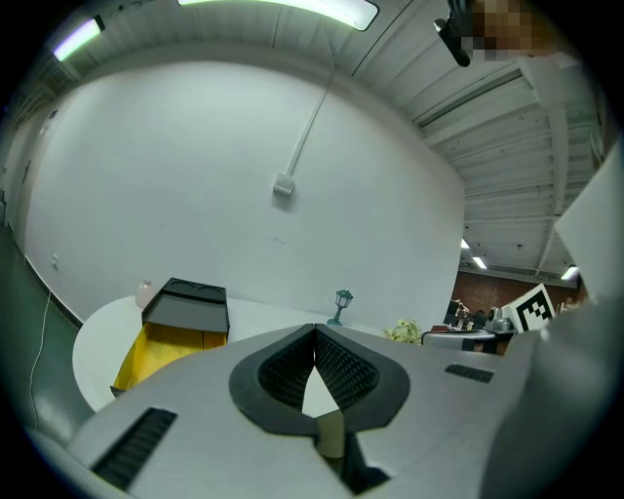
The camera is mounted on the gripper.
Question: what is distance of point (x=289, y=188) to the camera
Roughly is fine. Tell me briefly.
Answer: Somewhere near 65cm.

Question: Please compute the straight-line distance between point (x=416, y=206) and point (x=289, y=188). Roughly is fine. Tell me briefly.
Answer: The distance is about 99cm.

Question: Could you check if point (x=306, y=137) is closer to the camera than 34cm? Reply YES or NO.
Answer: NO.

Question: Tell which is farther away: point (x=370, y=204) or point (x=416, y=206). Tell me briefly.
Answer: The more distant is point (x=416, y=206).

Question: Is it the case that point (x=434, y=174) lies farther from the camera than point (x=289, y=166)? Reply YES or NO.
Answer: YES.

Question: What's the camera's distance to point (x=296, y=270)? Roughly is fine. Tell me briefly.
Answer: Somewhere near 72cm.

